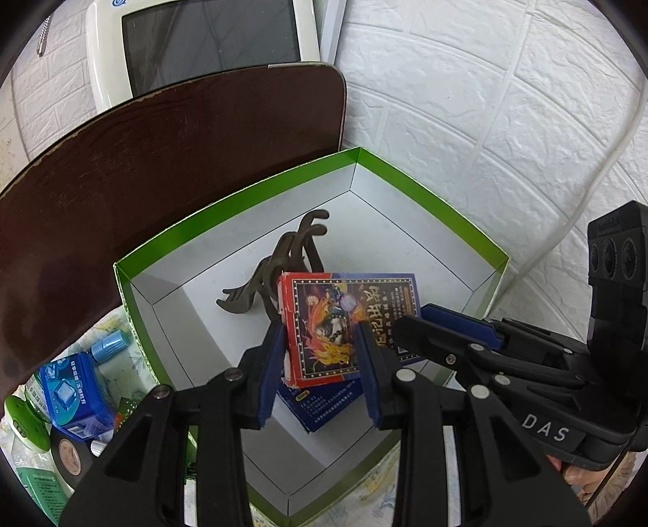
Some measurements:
Input: At which pixel can you see the white brick wall, and how far away, in meters?
Output: column 485, row 101, 0.137 m
Input: I'd like the distance from the camera to the blue medicine box located at column 320, row 405.
Output: 0.150 m.
Input: Point to a dark brown board.
Output: column 162, row 162
